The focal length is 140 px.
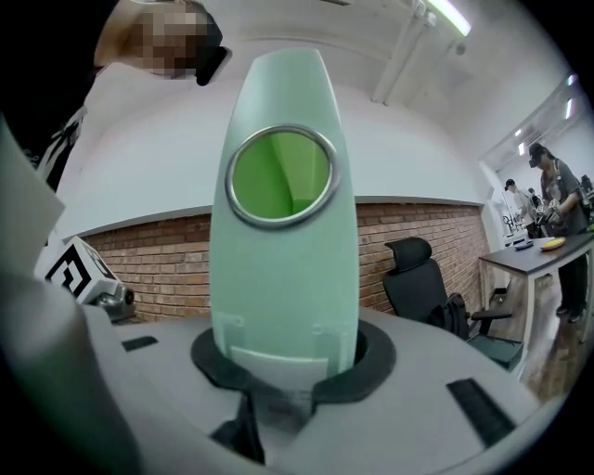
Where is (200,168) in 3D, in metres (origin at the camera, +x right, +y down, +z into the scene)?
(-0.547, -0.365, 0.664)

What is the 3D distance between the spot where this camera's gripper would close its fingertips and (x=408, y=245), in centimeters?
79.3

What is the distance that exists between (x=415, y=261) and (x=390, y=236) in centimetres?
26.0

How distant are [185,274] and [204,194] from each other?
0.443 meters

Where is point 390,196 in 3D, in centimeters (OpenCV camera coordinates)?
(57.9, -22.4, 75.6)

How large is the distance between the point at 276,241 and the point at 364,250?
0.834 metres

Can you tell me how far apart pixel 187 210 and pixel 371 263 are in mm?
1060

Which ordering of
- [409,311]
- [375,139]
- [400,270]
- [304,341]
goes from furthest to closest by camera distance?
[375,139], [400,270], [409,311], [304,341]

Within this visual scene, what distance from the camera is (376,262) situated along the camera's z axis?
0.765 m

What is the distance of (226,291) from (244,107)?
105mm

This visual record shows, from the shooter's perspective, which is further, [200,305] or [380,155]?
[380,155]

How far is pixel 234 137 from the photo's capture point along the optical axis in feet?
0.208

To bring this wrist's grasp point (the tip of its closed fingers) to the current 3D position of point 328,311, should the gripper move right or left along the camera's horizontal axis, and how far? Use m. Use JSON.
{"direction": "right", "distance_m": 0.021}

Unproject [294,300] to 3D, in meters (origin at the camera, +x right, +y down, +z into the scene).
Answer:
(-0.001, 0.029, 0.057)

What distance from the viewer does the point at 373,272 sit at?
745 millimetres

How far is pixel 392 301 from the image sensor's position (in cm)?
48.9

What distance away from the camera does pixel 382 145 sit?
2.945 feet

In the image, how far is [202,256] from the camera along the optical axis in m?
0.669

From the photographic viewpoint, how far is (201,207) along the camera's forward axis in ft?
2.023

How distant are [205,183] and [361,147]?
1022 mm

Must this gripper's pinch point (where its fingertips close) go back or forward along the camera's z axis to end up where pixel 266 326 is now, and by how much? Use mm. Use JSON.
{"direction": "back", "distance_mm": 50}

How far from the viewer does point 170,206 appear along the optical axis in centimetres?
58.5

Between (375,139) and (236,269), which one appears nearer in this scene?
(236,269)

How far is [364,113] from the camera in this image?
3.356 ft

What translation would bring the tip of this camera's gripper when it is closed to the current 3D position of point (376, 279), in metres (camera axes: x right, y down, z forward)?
(0.477, 0.225, 0.628)

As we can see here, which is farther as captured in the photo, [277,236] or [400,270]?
[400,270]

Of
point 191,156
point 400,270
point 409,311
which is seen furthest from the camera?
point 191,156
